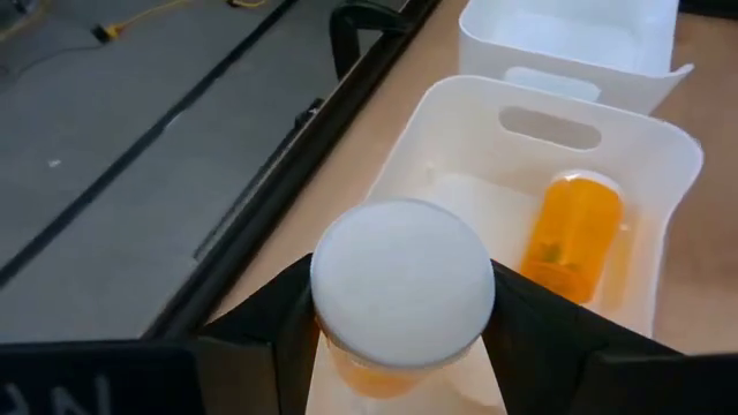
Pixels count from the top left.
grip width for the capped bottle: 0.042 m.
